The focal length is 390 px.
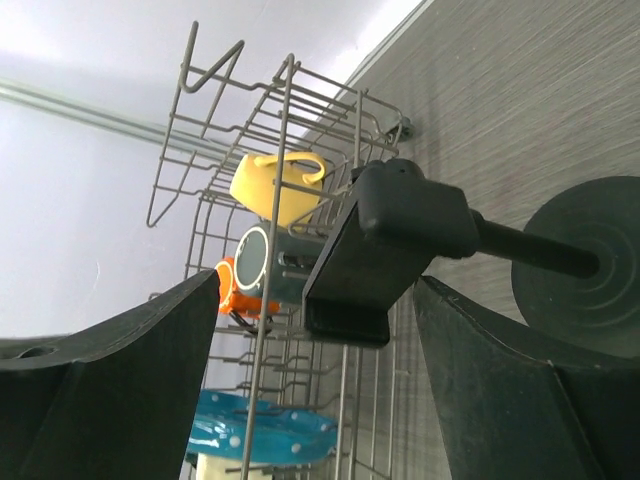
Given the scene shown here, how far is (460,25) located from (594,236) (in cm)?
28.0

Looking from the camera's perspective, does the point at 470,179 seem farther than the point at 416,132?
No

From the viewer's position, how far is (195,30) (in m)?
0.291

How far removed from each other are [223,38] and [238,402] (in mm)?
513

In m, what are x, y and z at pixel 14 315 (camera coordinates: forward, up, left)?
(0.644, -0.126, 0.510)

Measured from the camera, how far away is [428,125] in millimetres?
415

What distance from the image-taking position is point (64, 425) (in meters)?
0.063

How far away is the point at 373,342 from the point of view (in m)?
0.155

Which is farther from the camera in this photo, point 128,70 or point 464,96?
point 128,70

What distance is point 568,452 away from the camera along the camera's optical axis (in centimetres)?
6.2

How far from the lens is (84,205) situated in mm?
731

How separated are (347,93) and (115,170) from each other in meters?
0.486

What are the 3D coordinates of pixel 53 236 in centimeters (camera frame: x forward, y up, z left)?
(69.6, 0.5, 48.1)

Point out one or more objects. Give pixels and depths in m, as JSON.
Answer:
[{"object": "holder", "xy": [385, 235], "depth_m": 0.108}]

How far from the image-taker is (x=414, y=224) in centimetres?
10.9

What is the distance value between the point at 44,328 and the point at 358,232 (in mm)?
738

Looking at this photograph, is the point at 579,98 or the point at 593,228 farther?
the point at 579,98

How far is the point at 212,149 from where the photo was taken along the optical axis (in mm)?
869
